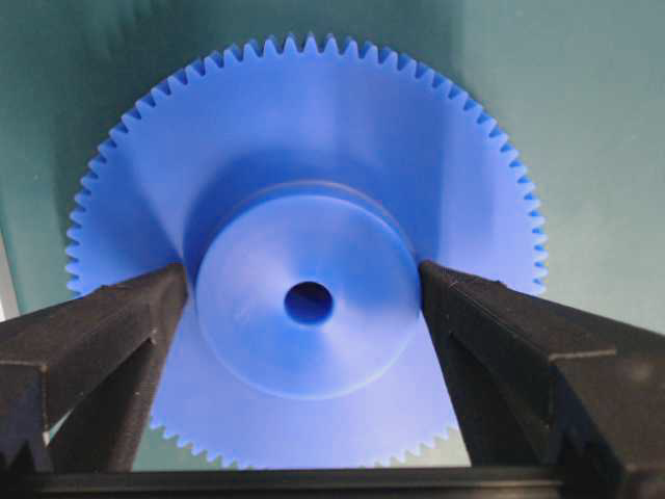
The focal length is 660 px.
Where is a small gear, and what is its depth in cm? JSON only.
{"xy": [301, 250], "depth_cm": 16.0}
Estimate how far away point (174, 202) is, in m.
0.164
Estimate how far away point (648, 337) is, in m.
0.102
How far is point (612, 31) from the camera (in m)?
0.169
